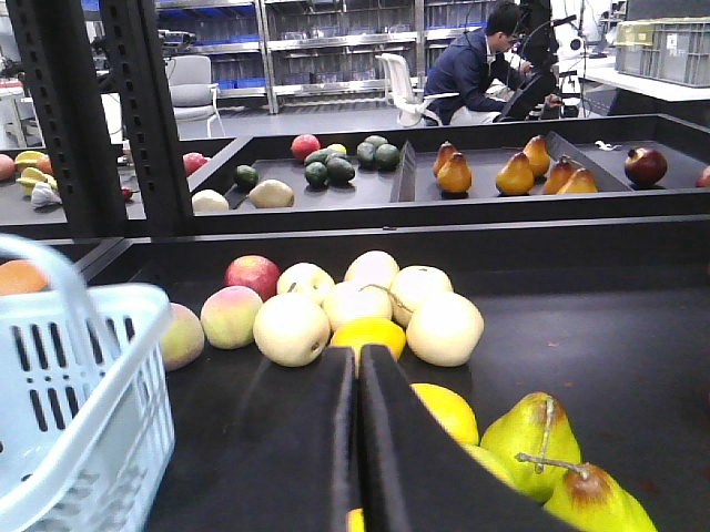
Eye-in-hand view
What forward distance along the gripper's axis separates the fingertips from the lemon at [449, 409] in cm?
approximately 27.3 cm
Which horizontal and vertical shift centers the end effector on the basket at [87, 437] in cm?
left: 15.1 cm; down: 14.3 cm
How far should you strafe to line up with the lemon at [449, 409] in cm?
right: 8.2 cm
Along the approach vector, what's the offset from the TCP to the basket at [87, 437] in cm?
approximately 15.9 cm
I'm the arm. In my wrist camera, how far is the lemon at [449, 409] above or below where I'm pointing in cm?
down: 21.4 cm
